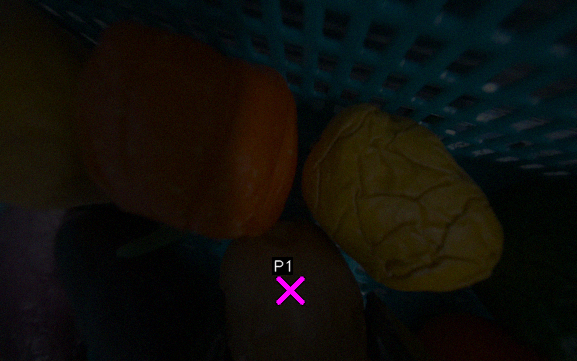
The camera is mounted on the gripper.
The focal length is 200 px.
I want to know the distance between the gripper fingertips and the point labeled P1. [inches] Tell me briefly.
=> I estimate 1.1 in.
